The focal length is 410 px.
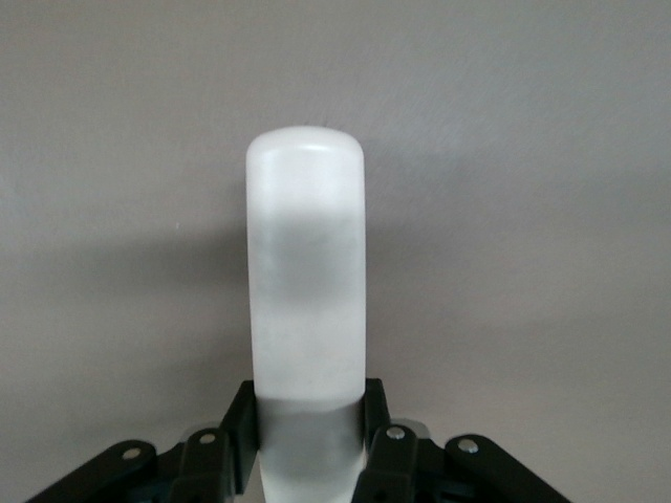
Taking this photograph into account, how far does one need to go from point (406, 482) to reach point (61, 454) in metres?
0.220

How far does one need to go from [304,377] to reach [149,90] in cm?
15.4

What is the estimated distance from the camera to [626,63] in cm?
19.0

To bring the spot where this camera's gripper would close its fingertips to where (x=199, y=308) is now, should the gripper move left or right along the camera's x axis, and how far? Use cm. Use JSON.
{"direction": "left", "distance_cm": 6.0}

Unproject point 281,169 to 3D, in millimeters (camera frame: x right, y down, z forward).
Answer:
(-18, -26, 128)

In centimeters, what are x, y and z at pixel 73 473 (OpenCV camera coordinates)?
(-6.6, 5.5, 10.1)

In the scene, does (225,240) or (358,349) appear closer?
(358,349)

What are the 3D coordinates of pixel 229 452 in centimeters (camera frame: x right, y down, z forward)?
(-3.0, 5.5, 11.2)

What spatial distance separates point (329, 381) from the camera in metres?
0.136

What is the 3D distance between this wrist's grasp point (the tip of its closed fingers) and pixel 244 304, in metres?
0.067

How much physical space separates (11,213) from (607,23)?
11.89 inches

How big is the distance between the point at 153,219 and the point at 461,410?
188mm

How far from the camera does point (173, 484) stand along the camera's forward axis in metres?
0.090

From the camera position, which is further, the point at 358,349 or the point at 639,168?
the point at 639,168

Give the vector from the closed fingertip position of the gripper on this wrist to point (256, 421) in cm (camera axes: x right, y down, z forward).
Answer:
(-1.9, 0.1, -1.8)

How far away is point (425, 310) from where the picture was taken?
208 millimetres

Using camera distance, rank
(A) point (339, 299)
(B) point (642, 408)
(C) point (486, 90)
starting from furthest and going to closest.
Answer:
(B) point (642, 408) > (C) point (486, 90) > (A) point (339, 299)

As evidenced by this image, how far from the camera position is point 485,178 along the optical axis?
0.651 ft

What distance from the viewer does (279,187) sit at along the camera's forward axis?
12.9 centimetres

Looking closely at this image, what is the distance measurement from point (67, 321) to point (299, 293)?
5.97 inches

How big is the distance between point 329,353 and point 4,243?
184 millimetres

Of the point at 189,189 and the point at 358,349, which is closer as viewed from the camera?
the point at 358,349

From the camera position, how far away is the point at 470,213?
201mm

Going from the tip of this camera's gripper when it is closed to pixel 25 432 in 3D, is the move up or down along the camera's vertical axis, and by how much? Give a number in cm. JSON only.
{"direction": "down", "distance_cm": 3.7}

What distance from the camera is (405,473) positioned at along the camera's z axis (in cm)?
9.4

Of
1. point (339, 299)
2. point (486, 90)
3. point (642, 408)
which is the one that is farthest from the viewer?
point (642, 408)

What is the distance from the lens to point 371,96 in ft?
0.632
